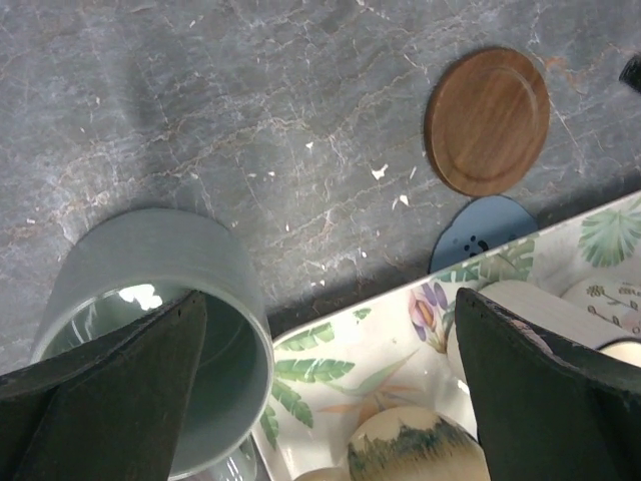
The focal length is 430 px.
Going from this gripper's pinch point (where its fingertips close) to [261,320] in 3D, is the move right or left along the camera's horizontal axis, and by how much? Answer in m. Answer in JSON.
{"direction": "left", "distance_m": 0.026}

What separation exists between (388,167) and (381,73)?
2.11 inches

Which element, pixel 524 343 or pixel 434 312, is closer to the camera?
pixel 524 343

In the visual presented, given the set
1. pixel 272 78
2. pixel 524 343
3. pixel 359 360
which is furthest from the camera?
pixel 359 360

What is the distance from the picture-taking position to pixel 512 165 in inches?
10.97

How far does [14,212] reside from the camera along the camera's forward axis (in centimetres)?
20.9

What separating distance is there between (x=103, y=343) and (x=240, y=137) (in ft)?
0.499

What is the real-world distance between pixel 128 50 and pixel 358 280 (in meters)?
0.177

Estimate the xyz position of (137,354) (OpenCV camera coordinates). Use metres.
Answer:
(-0.041, 0.025, 0.098)

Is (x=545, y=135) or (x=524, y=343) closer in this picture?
(x=524, y=343)

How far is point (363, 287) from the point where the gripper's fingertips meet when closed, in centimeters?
13.3

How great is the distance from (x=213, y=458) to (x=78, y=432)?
0.400ft

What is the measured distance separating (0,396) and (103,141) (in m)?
0.173

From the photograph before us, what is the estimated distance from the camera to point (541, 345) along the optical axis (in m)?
0.091

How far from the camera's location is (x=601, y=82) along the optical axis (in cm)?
28.8

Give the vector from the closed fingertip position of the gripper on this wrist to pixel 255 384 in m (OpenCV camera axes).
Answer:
(-0.031, 0.045, 0.044)

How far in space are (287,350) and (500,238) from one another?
0.164m

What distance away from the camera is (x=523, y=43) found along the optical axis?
0.262 m

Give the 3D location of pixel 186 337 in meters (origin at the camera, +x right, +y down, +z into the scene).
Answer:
(-0.040, 0.029, 0.129)

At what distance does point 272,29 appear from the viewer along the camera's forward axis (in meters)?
0.218

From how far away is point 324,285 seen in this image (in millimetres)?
270

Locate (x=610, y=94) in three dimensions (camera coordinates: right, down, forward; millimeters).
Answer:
(203, -102, 294)

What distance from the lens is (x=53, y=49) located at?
0.194m

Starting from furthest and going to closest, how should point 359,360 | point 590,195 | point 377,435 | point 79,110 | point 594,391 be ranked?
point 590,195
point 359,360
point 377,435
point 79,110
point 594,391

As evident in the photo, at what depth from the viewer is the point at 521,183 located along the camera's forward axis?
0.964 ft

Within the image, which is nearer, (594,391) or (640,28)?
(594,391)

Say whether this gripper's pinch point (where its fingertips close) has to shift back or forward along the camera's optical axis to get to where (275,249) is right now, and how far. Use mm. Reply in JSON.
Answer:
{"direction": "forward", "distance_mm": 105}
